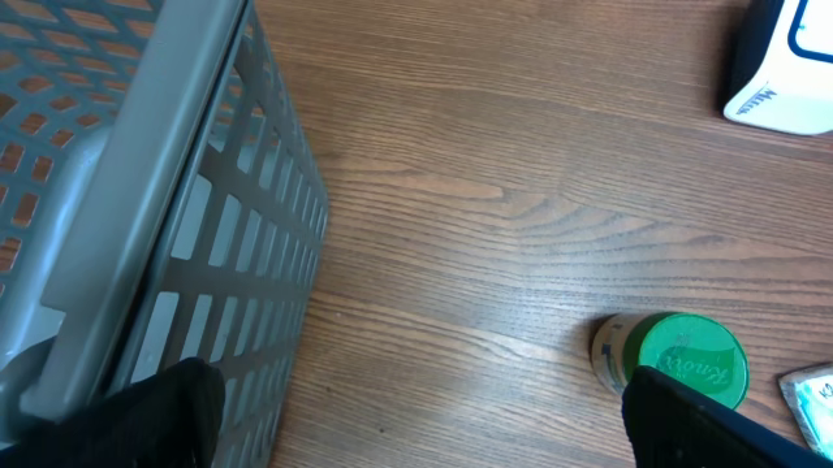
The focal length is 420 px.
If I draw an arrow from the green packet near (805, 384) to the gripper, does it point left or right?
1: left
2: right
1: left
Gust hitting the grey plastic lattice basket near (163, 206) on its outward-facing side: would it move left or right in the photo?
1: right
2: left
1: right
